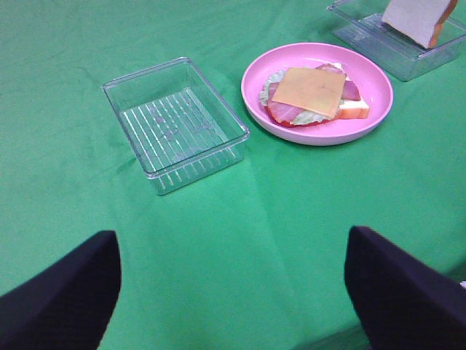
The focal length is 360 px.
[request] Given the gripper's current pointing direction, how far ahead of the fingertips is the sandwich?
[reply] About 39.3 centimetres, forward only.
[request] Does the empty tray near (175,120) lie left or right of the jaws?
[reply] Easy: left.
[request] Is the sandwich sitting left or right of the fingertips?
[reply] Right for the sandwich.
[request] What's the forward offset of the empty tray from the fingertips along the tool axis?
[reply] 40.3 centimetres or so.
